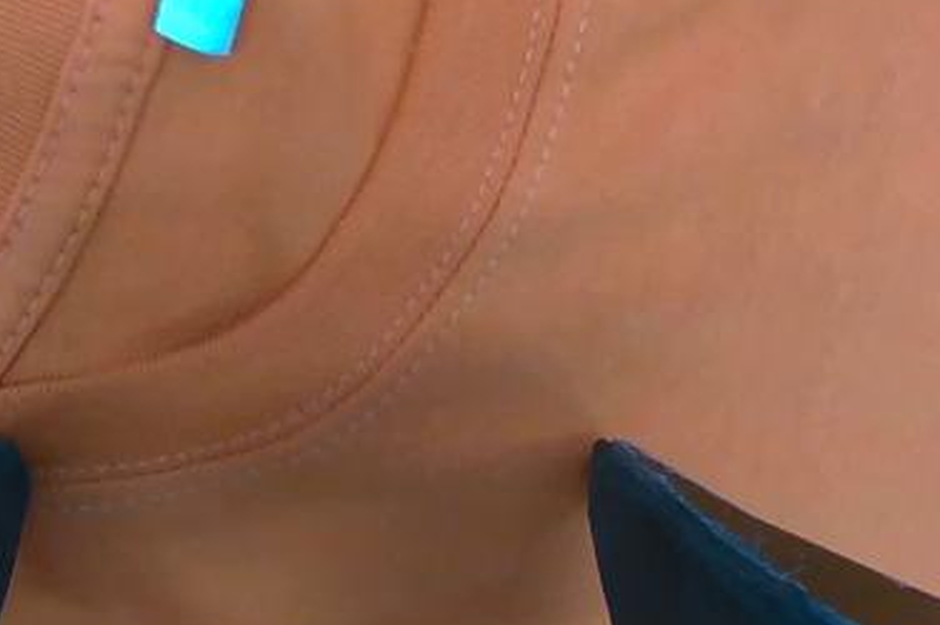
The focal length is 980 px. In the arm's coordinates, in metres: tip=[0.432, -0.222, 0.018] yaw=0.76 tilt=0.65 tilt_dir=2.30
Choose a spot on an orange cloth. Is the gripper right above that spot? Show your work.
Orange cloth: pixel (676, 98)
Going straight down, the gripper lands at: (302, 460)
Error right in the image ~ 0.055 m
Error up in the image ~ 0.055 m
Image right, in the arm's axes = (cos(yaw), sin(yaw)) = (cos(0.76), sin(0.76)) = (0.725, 0.689)
Image up, in the arm's axes = (-sin(yaw), cos(yaw)) = (-0.689, 0.725)
Move = error right * image right + error up * image up = 0.055 * (0.725, 0.689) + 0.055 * (-0.689, 0.725) = (0.002, 0.078) m
New position = tip + move = (0.432, -0.222) + (0.002, 0.078) = (0.434, -0.144) m
Distance to move = sqrt(0.002**2 + 0.078**2) = 0.078 m
Lined up (within 0.02 m)? 0.078 >= 0.02, so no
